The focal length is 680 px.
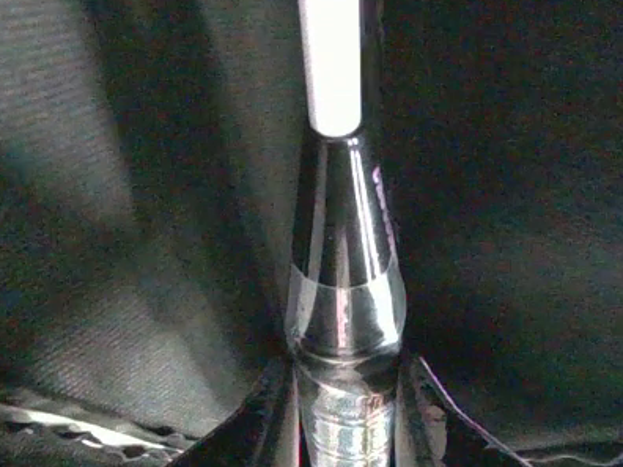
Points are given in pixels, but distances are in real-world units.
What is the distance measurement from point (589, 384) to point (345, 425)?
0.191 ft

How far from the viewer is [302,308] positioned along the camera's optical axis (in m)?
0.12

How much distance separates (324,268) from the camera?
114mm

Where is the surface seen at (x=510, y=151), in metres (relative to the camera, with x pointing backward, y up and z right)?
(-0.127, 0.015, 0.037)

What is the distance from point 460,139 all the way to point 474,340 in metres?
0.05

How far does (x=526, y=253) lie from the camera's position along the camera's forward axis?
0.448ft

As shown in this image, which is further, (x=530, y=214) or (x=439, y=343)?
(x=439, y=343)

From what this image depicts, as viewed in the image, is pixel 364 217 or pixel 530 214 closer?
pixel 364 217

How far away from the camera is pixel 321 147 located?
102mm

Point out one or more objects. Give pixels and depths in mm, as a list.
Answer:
- racket (346, 310): 118 mm

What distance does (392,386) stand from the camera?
0.381ft

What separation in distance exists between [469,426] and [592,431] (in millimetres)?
75

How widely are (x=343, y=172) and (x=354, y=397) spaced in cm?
4.8

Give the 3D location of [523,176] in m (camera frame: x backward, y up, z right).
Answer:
(-0.128, 0.011, 0.040)

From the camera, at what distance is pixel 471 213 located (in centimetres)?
13.6

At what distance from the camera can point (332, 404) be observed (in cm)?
13.0

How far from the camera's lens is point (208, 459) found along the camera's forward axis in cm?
8.7
